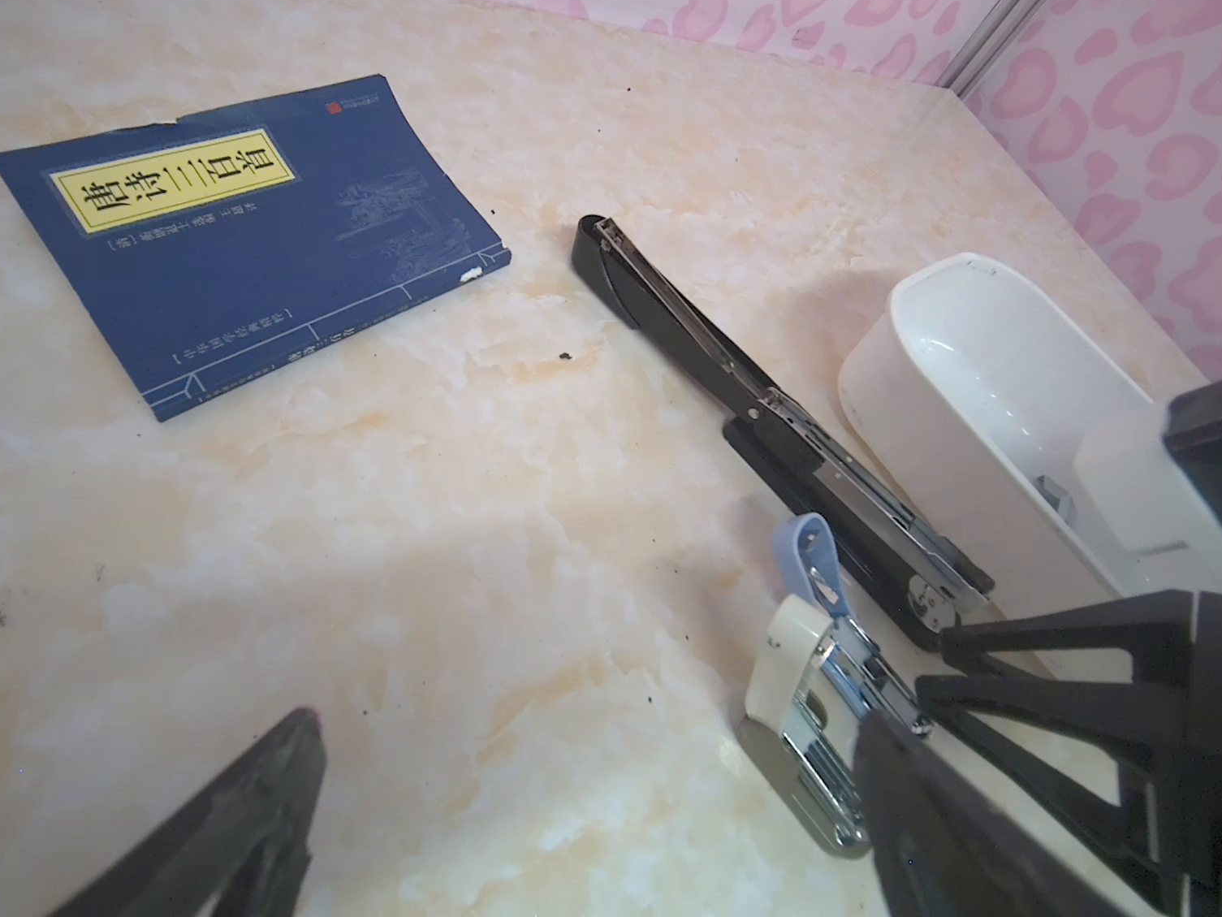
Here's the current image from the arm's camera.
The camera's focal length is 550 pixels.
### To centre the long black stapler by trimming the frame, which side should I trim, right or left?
Left

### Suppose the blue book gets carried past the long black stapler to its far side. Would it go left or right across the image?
Right

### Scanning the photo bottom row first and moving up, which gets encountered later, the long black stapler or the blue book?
The blue book

